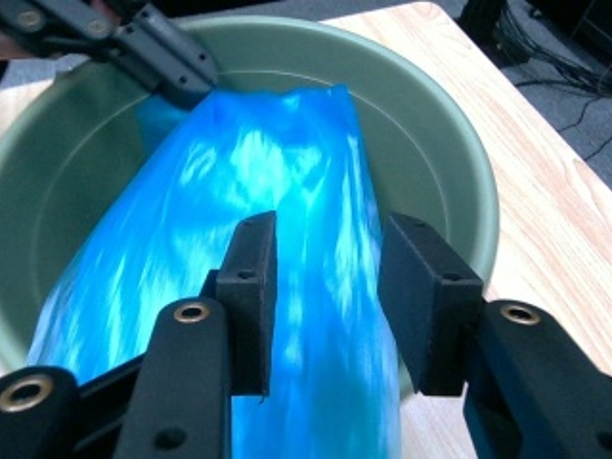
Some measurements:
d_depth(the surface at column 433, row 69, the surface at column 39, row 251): 33.0 centimetres
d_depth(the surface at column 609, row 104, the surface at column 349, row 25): 82.0 centimetres
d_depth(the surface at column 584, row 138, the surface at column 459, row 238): 112.8 centimetres
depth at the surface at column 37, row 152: 19.3 centimetres
